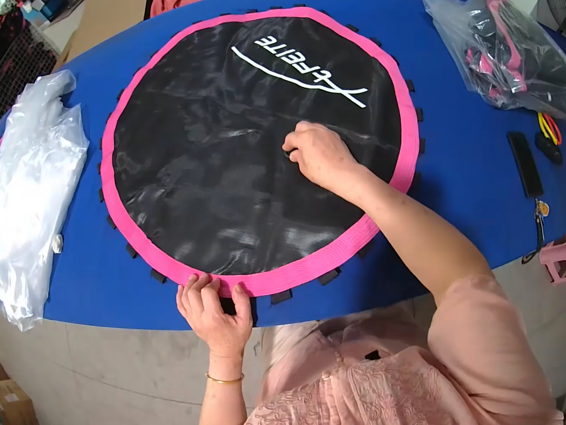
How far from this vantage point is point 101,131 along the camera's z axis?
53.8 centimetres

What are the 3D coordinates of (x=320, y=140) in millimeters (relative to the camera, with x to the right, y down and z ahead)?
(55, -107, 372)

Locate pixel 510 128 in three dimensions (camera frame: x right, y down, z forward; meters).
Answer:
(0.575, -0.209, 0.442)

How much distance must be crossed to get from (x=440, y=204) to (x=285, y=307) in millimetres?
327

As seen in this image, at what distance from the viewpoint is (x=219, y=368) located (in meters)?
0.368

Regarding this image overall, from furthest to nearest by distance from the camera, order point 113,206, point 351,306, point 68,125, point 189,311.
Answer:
1. point 68,125
2. point 113,206
3. point 351,306
4. point 189,311

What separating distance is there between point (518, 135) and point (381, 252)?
49.9 cm

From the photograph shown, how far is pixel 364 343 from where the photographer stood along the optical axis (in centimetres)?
40.4

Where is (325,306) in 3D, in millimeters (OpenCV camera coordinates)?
(70, 156, 409)

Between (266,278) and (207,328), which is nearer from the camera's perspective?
(207,328)

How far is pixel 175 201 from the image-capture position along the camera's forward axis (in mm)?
488

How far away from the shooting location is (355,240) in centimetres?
39.9

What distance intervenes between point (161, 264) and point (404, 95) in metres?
0.595

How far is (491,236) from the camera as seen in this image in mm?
395

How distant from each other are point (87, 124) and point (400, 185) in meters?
0.815

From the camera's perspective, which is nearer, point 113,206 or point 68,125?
point 113,206

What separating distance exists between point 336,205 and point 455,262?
215mm

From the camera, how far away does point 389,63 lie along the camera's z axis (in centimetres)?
49.3

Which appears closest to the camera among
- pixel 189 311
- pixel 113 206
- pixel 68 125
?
pixel 189 311

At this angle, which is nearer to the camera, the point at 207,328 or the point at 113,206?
the point at 207,328

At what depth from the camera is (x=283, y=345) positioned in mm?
507

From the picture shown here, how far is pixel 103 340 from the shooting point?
3.428ft

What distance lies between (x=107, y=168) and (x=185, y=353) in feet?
3.129
